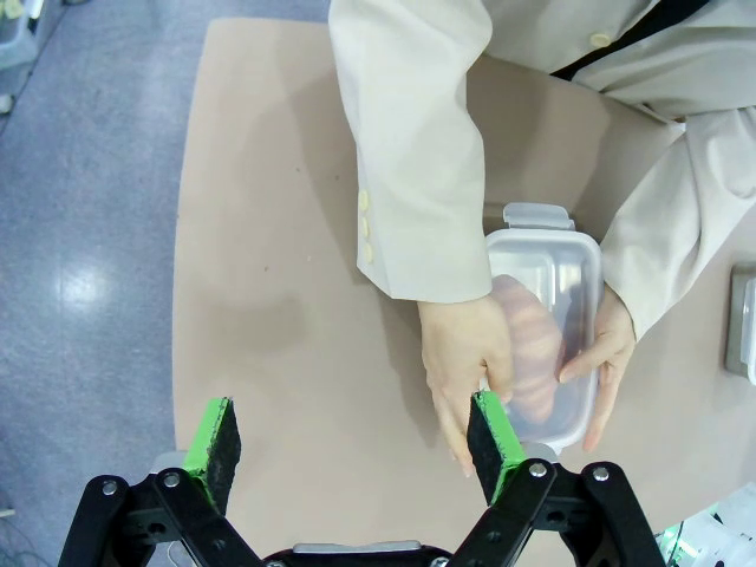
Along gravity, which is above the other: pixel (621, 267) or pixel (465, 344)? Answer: pixel (465, 344)
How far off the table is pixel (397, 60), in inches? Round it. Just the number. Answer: 5
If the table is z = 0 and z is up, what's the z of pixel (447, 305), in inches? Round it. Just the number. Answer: 3
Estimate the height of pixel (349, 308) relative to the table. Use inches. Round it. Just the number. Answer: 0
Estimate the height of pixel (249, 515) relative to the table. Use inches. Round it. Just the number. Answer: 0
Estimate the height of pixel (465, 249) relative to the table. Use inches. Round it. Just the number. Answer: 4
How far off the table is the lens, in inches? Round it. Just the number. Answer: 14
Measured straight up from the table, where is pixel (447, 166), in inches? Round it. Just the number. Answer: 4
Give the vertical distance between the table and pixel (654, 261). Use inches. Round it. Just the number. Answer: 3
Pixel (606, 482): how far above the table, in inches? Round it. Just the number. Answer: 11
